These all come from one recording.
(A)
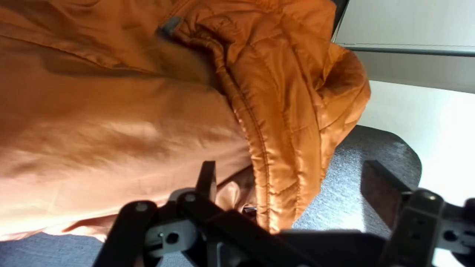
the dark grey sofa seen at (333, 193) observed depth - 78.0 centimetres.
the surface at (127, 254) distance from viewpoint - 8.3 centimetres.
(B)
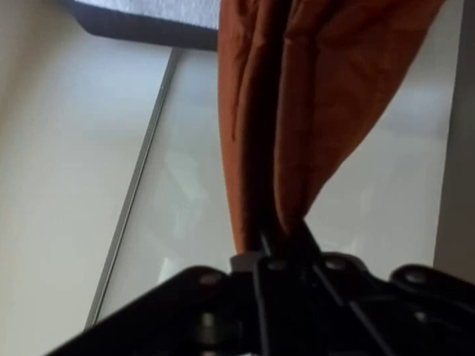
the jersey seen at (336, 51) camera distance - 14.3 centimetres.
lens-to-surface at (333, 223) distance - 157.4 centimetres.
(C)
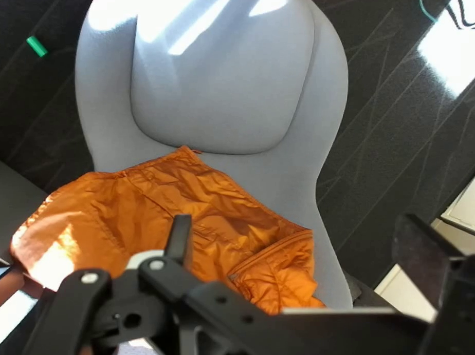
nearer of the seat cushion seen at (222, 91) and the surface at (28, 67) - The seat cushion seen at (222, 91).
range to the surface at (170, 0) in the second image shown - 141.7 centimetres.
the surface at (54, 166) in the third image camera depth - 128.8 centimetres.
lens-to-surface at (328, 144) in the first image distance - 21.5 centimetres.
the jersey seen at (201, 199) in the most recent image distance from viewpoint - 89.4 centimetres.
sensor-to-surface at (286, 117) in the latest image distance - 100.4 centimetres.
